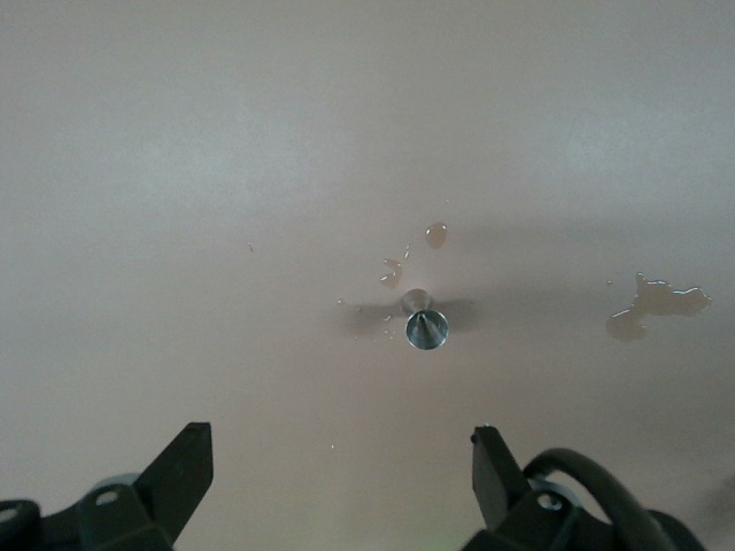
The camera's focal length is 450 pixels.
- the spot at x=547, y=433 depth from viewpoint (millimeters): 648
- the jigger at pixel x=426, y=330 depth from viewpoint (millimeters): 508
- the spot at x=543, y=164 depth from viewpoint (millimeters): 576
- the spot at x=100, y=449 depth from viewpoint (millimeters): 647
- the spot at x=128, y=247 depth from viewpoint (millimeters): 592
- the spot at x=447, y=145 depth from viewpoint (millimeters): 570
